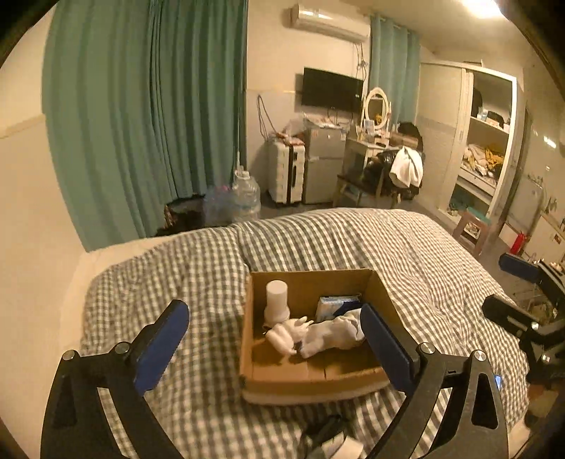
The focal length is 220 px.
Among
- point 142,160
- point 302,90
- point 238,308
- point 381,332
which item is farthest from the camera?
point 302,90

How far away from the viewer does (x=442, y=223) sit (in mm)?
2124

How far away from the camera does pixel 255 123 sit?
2010 mm

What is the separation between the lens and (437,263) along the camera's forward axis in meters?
0.567

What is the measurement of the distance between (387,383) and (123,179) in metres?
1.542

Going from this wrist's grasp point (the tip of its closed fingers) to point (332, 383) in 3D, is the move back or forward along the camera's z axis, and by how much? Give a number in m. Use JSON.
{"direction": "forward", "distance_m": 0.066}

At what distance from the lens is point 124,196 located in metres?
1.113

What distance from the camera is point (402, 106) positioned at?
210.3 cm

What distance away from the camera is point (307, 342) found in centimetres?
31.9

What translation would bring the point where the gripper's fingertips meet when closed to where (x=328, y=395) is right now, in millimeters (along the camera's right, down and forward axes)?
(69, 159, 89)

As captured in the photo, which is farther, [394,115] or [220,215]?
[394,115]

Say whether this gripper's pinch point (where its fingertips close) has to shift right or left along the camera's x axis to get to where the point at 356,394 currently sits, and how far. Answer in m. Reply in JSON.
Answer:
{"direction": "right", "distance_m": 0.115}

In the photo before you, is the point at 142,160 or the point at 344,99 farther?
the point at 344,99

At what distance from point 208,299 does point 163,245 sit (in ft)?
0.870

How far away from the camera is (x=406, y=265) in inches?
20.31

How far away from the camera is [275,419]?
0.745ft

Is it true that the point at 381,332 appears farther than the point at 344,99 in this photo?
No

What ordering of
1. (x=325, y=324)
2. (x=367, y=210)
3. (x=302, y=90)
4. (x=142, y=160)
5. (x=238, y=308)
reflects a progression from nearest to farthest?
(x=325, y=324) → (x=238, y=308) → (x=367, y=210) → (x=142, y=160) → (x=302, y=90)

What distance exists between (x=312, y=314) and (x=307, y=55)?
8.035ft

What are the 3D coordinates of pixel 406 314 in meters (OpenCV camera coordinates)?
(0.255, 0.138, 0.349)

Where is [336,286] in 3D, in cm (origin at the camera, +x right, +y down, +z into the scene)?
(11.0, 7.8, 36.8)

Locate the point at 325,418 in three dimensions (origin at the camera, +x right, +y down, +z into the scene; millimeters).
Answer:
(76, 260, 238)

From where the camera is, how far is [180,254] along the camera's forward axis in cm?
48.9

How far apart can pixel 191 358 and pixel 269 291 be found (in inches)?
6.74

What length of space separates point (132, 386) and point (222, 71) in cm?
240.2

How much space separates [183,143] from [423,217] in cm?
215.4

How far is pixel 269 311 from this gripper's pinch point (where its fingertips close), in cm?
23.3
